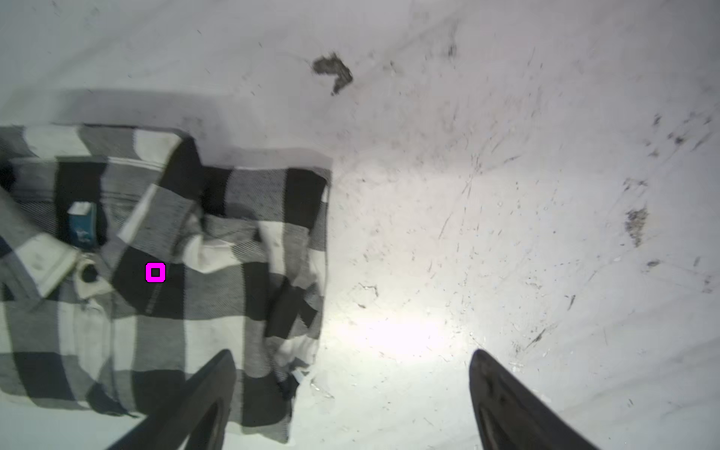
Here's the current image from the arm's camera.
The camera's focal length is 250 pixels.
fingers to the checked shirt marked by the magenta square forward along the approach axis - 7.3 centimeters
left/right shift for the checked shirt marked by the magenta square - left by 12.8 centimeters
